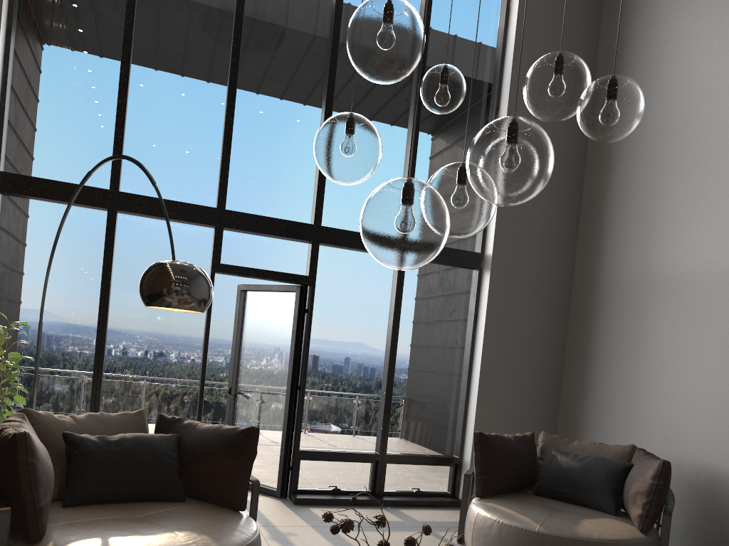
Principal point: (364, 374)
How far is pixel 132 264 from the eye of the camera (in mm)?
5234

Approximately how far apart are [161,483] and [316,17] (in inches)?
174

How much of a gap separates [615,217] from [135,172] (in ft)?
14.2

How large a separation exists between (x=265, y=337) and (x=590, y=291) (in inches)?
125

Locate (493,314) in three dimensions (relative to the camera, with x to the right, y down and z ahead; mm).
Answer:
(1253, -583, 6075)

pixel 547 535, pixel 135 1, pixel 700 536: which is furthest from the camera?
pixel 135 1

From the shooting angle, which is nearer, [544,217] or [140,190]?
[140,190]

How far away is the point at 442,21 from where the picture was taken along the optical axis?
6017mm

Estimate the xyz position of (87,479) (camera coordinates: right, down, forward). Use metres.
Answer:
(-1.50, 0.57, 3.37)

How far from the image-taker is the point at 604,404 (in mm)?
5766

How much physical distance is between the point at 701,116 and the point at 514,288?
2078mm

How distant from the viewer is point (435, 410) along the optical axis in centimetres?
623

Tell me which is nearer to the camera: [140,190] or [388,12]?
[388,12]

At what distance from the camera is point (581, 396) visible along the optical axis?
6077mm

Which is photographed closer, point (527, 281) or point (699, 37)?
point (699, 37)

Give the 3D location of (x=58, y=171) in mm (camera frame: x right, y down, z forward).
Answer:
(-2461, -1633, 5015)

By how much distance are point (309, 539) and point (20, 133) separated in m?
3.89

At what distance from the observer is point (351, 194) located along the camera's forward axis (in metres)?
5.82

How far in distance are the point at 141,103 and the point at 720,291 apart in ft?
15.9

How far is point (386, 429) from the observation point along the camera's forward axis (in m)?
5.95

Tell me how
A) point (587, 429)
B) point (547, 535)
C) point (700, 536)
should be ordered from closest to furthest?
1. point (547, 535)
2. point (700, 536)
3. point (587, 429)

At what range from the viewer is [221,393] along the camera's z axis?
10.1 m

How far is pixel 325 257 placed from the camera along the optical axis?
227 inches
